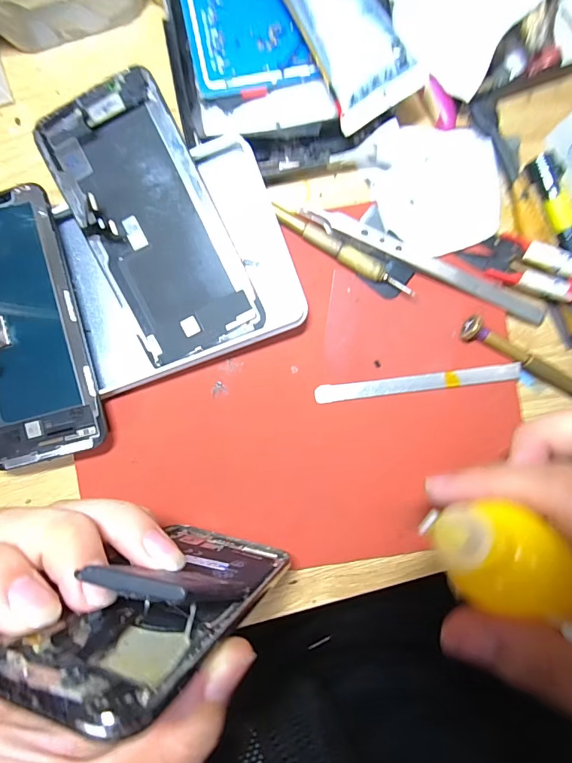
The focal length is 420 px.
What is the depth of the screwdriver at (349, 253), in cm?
22.9
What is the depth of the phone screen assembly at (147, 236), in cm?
21.5
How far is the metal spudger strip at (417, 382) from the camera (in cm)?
23.4
